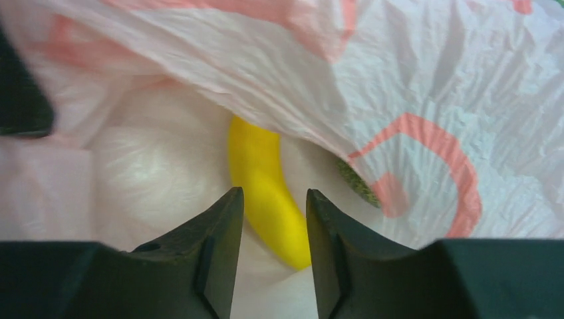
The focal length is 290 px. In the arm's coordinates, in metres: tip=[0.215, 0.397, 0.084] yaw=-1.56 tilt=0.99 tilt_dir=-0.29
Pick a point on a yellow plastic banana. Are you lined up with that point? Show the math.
Yellow plastic banana: pixel (258, 163)
Where the gripper would land if lowered vertically: (233, 188)
Error right in the image ≈ 0.012 m
Error up in the image ≈ 0.018 m
Image right, in the arm's axes = (cos(yaw), sin(yaw)) = (cos(-1.56), sin(-1.56)) = (0.011, -1.000)
Image up, in the arm's axes = (-sin(yaw), cos(yaw)) = (1.000, 0.011)
Move = error right · image right + error up · image up = 0.012 · (0.011, -1.000) + 0.018 · (1.000, 0.011) = (0.018, -0.012) m
Goal = tip + move = (0.215, 0.397) + (0.018, -0.012) = (0.233, 0.385) m
Distance to move = √(0.018² + (-0.012)²) = 0.022 m
Lined up (within 0.02 m)? 0.022 ≥ 0.02, so no
